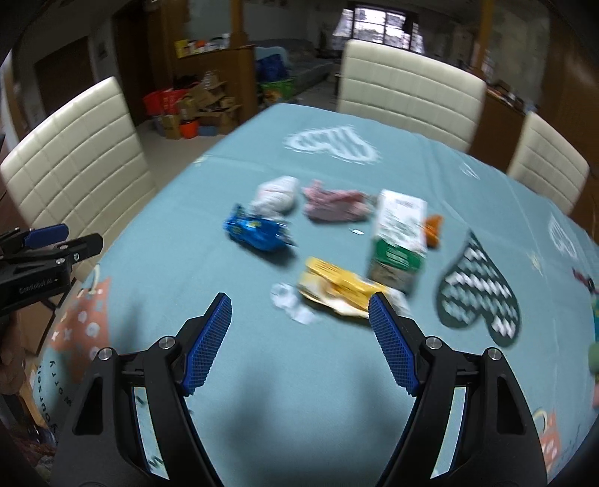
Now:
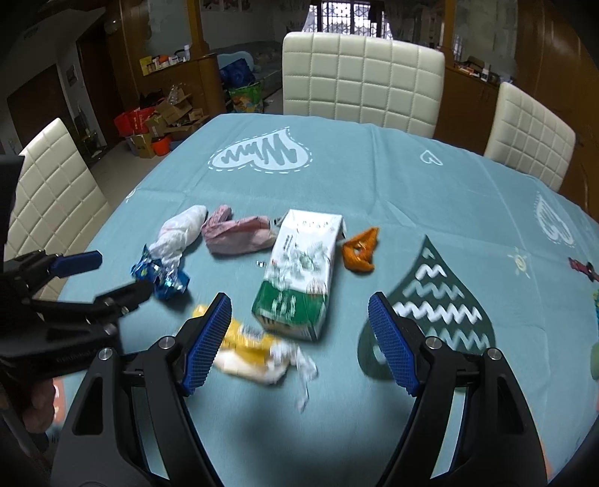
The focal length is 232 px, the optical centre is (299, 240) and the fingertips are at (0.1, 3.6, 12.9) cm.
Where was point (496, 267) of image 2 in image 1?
[519, 260]
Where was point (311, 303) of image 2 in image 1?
[416, 257]
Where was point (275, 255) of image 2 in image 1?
[381, 221]
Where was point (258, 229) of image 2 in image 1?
[355, 201]
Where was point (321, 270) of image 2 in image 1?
[417, 236]
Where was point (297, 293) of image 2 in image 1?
[405, 249]
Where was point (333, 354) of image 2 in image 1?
[419, 305]
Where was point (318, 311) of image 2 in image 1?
[421, 263]
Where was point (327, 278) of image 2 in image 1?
[422, 241]
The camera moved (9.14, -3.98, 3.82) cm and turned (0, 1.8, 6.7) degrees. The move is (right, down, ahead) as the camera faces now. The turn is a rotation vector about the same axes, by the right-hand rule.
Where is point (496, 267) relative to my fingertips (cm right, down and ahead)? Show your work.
Match in image 1: (519, 260)
Lens distortion: too large to triangulate
Estimated depth: about 20.3 cm
Right of the camera: about 24.1 cm
Down from the camera: about 3.3 cm
From the fingertips = (right, down, depth) - fingertips = (24.1, 3.3, 20.3) - (0.1, 3.6, 12.9) = (24.0, -0.3, 7.4) cm
Is that point where the fingertips would close? no
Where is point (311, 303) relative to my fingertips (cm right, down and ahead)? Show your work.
Match in image 1: (416, 257)
Lens distortion: too large to triangulate
Estimated depth: about 15.4 cm
Right of the camera: about 0.9 cm
Down from the camera: about 4.3 cm
From the fingertips = (right, down, depth) - fingertips = (0.9, 4.3, 15.4) - (0.1, 3.6, 12.9) = (0.8, 0.7, 2.5) cm
Is that point where the fingertips would close? no
